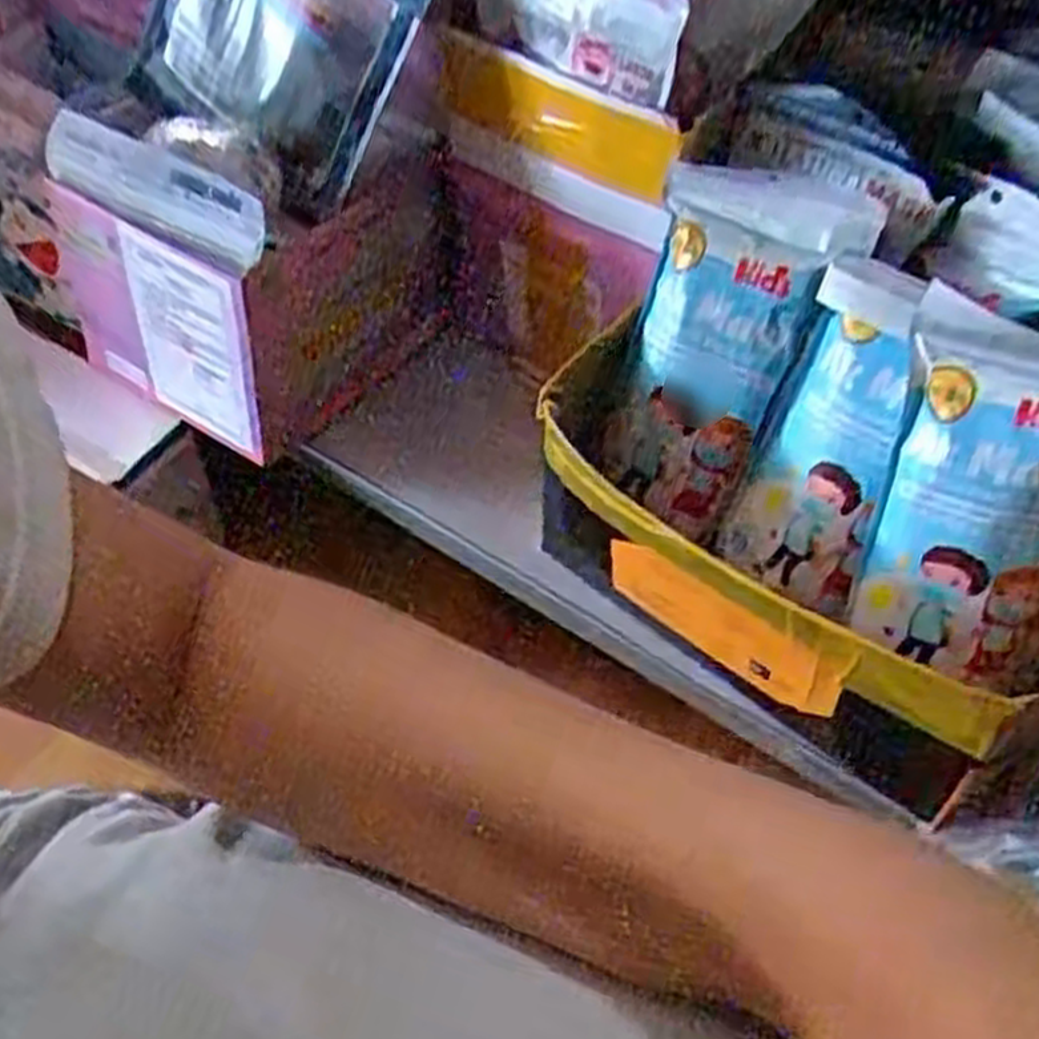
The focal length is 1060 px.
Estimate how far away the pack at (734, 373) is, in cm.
55.6
